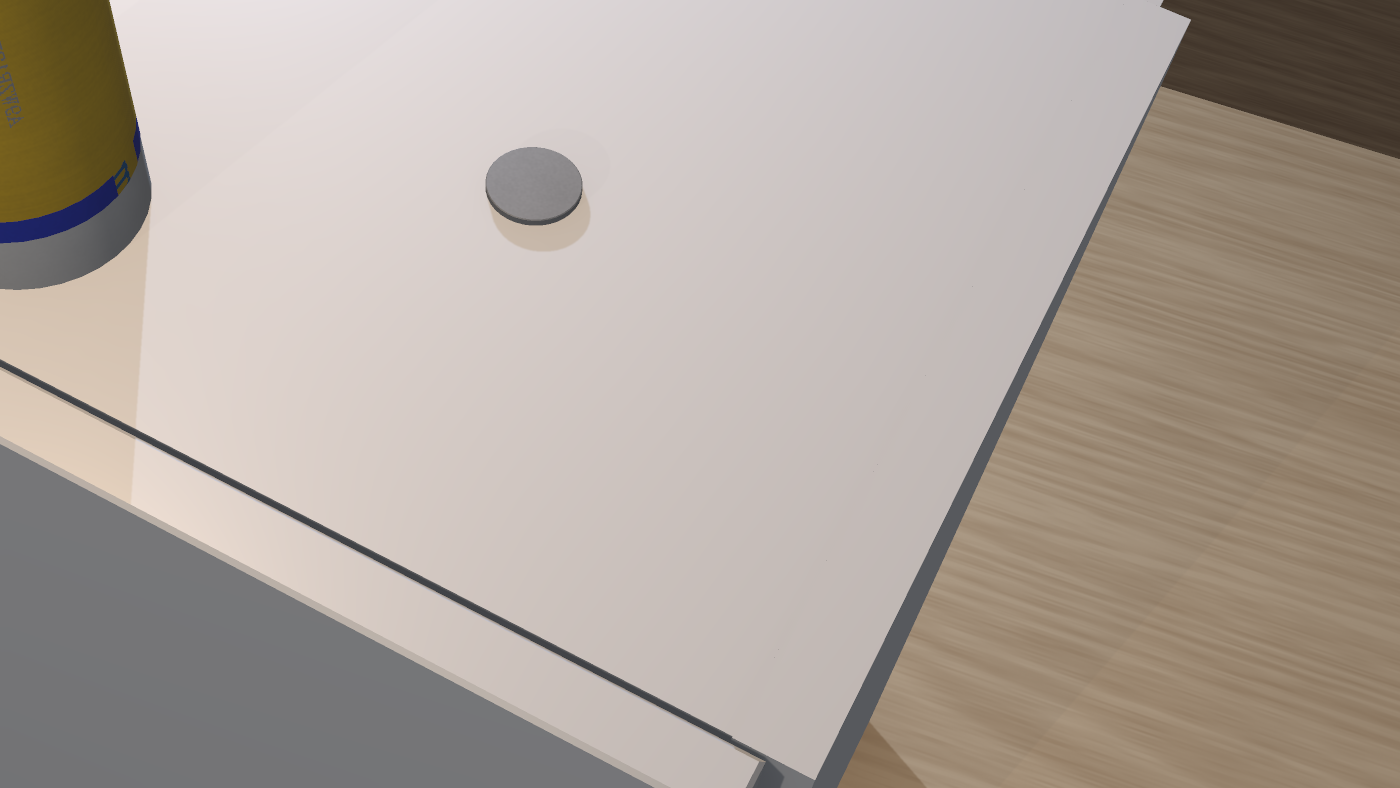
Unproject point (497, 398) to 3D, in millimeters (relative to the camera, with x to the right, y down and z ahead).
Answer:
(-40, 1, 349)

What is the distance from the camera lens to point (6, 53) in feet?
0.990

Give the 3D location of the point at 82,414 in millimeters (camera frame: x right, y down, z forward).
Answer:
(-119, 4, 337)

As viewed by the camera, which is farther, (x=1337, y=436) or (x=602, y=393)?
(x=1337, y=436)

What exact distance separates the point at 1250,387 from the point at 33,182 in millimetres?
718

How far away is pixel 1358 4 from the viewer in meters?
2.028

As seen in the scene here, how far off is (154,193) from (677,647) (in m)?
0.149

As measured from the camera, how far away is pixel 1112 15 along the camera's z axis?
430 mm

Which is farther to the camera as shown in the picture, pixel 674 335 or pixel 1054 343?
pixel 1054 343

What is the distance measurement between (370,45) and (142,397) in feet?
0.343

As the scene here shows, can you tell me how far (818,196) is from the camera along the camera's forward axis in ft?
1.271

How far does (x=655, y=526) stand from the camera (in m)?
0.336

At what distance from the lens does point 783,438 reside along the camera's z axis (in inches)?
13.80

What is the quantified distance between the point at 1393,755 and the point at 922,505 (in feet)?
1.818

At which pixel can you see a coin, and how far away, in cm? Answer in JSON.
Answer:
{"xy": [533, 186], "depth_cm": 37.8}

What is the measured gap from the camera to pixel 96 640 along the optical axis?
0.397m

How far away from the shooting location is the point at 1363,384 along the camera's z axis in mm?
923

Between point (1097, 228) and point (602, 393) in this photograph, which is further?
point (1097, 228)
